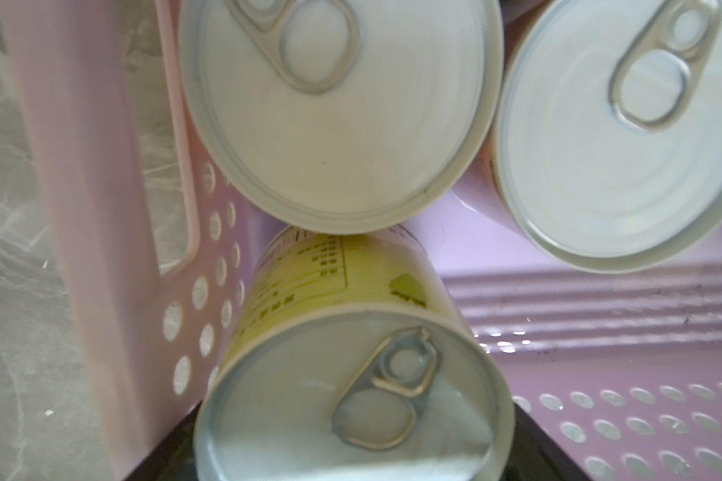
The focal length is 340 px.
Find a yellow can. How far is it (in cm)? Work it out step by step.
Position in the image: (354, 425)
Edge pixels: (213, 384), (506, 384)
Span in pixels = 506 - 213 = 293 px
True span: about 6.5 cm
Distance = focal length * true span / span in pixels = 340 * 6.5 / 293 = 7.5 cm
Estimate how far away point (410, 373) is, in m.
0.07
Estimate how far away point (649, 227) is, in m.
0.10
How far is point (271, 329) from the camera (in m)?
0.07
